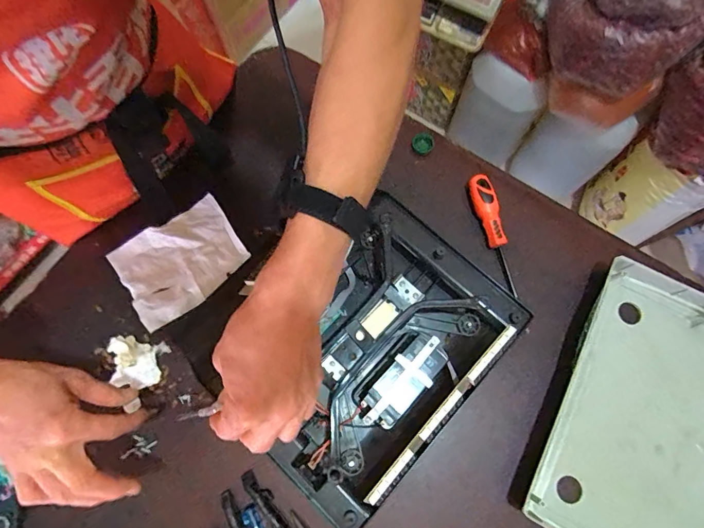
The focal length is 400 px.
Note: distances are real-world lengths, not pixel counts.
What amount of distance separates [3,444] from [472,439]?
0.480 m

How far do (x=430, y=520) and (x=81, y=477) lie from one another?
1.230ft

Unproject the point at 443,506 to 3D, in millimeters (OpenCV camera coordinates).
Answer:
(111, 292, 486)

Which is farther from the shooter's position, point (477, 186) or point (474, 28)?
point (474, 28)

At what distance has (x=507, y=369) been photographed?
0.517 metres

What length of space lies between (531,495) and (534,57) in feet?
3.061

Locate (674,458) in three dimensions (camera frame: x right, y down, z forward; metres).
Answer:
(0.400, 0.241, 0.499)

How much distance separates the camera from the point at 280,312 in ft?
0.940

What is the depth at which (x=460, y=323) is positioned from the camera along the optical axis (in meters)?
0.520

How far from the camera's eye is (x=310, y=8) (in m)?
1.557

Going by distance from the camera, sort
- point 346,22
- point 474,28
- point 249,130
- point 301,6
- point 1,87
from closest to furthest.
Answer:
1. point 346,22
2. point 1,87
3. point 249,130
4. point 474,28
5. point 301,6

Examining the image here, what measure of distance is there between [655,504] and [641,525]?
3.0 cm

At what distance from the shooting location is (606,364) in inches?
20.57

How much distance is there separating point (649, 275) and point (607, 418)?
7.62 inches

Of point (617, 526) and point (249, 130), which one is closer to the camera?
point (617, 526)

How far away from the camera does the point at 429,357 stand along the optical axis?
1.513 ft

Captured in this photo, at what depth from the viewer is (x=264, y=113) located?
0.645 meters

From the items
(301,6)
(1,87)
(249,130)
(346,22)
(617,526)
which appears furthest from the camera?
(301,6)

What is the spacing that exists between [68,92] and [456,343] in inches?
19.19

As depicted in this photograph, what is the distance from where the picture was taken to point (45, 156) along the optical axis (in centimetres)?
42.2

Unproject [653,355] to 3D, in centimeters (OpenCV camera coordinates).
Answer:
(39.4, 12.0, 52.6)

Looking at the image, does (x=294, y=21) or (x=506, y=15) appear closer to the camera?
(x=506, y=15)

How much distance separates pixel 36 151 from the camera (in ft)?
1.353
